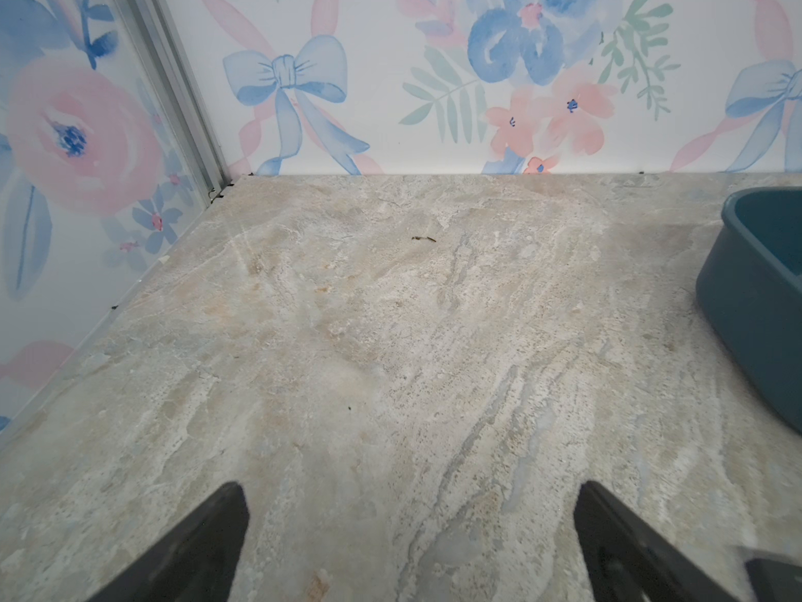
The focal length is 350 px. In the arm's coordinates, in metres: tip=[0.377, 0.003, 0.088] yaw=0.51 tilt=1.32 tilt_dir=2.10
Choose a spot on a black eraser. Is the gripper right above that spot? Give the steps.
Black eraser: pixel (781, 582)
Spot straight below the gripper: (422, 576)
Gap right in the picture ≈ 0.139 m
Gap up in the picture ≈ -0.005 m
Picture right, in the arm's axes = (cos(yaw), sin(yaw)) = (cos(0.51), sin(0.51)) = (0.873, 0.488)
Picture up, in the arm's axes = (-sin(yaw), cos(yaw)) = (-0.488, 0.873)
Move = gap right × picture right + gap up × picture up = 0.139 × (0.873, 0.488) + (-0.005) × (-0.488, 0.873) = (0.124, 0.063) m
New position = tip + move = (0.377, 0.003) + (0.124, 0.063) = (0.501, 0.066) m
Distance to move = √(0.124² + 0.063²) = 0.139 m
Lined up (within 0.02 m)? 0.139 ≥ 0.02, so no
